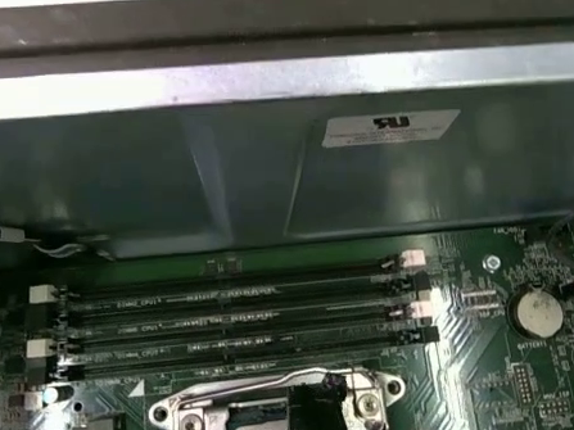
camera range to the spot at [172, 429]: 0.201 m
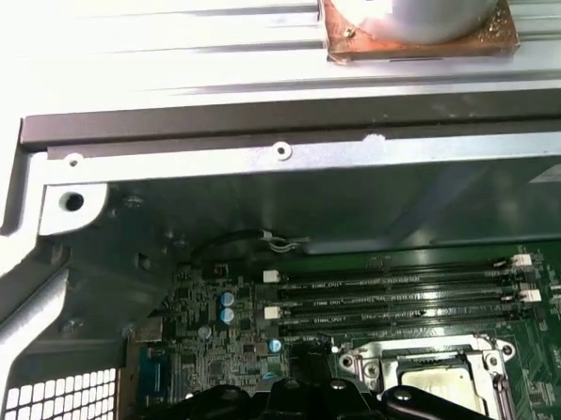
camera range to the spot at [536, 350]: 0.216 m
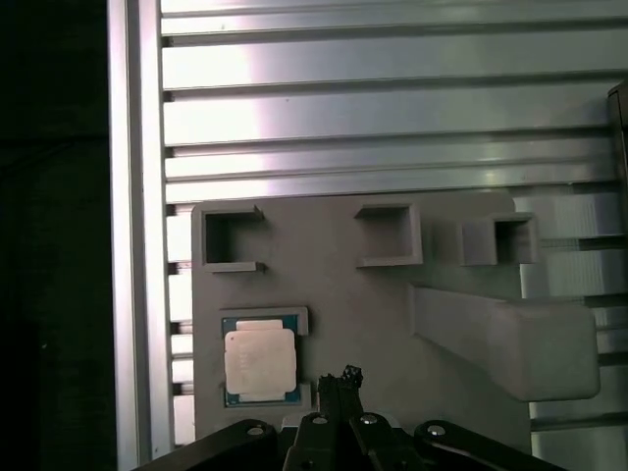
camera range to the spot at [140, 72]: 0.270 m
